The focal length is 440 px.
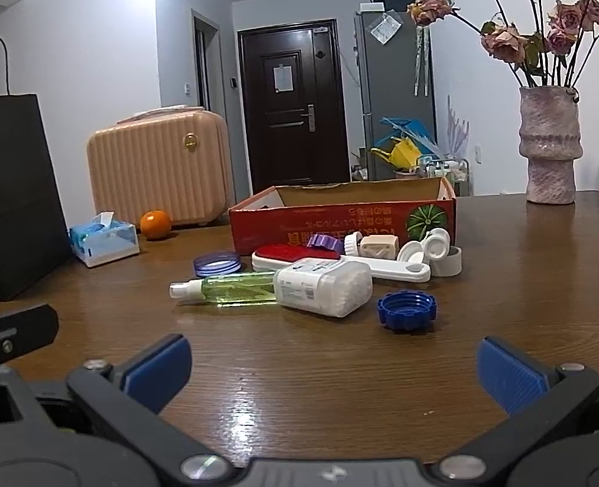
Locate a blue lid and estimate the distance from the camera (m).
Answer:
[407,311], 0.379 m

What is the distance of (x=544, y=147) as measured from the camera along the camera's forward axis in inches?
29.60

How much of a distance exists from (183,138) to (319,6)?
4.616m

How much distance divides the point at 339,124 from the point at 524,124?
440.1cm

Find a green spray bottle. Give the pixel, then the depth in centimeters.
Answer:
[232, 286], 48.6 centimeters

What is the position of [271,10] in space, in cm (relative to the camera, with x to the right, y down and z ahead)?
(-38.4, -277.6, 474.2)

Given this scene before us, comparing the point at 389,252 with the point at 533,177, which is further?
the point at 533,177

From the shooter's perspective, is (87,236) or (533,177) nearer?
(87,236)

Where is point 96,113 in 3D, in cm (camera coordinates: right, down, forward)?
(-158.8, -98.4, 304.1)

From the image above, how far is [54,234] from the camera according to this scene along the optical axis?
73.7 cm

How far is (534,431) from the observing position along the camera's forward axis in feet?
0.217

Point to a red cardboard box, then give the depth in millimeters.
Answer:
[335, 216], 619 millimeters

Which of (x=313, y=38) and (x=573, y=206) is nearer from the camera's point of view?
(x=573, y=206)

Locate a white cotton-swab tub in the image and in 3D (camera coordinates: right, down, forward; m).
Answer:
[326,286], at (0.026, 0.040, 0.415)

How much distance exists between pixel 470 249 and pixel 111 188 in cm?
73.1

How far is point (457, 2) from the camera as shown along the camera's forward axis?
6.782 feet

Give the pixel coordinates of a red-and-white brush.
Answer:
(291, 256)

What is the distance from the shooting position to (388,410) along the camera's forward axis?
27.7 centimetres

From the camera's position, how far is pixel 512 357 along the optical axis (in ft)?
0.368

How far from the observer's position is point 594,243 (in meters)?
0.530

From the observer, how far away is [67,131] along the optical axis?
3.101 metres

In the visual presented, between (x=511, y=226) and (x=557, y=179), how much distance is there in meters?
0.218
